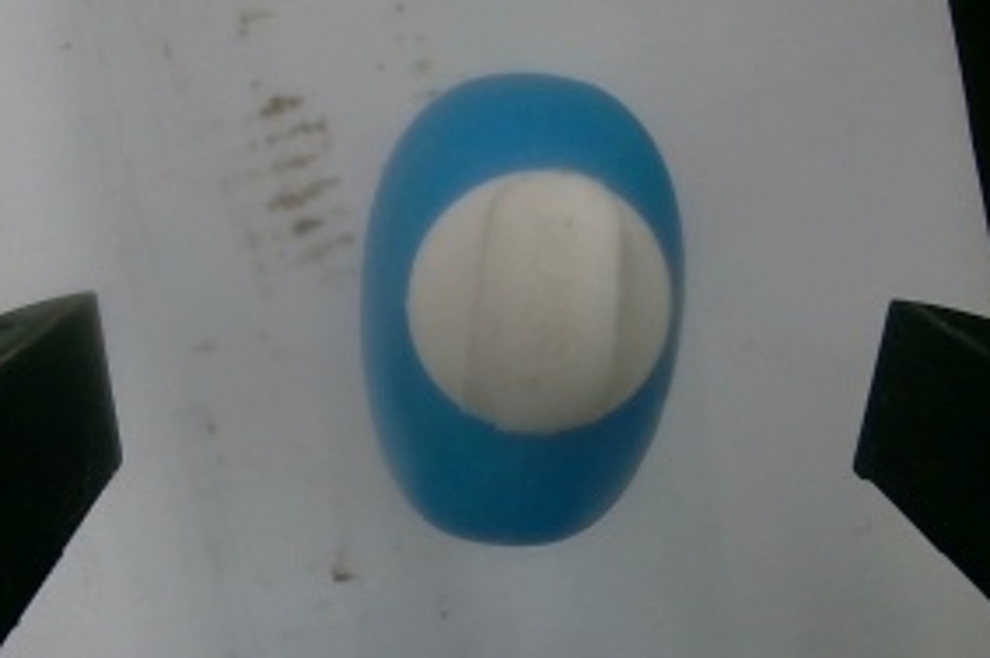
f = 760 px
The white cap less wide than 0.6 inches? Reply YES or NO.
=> NO.
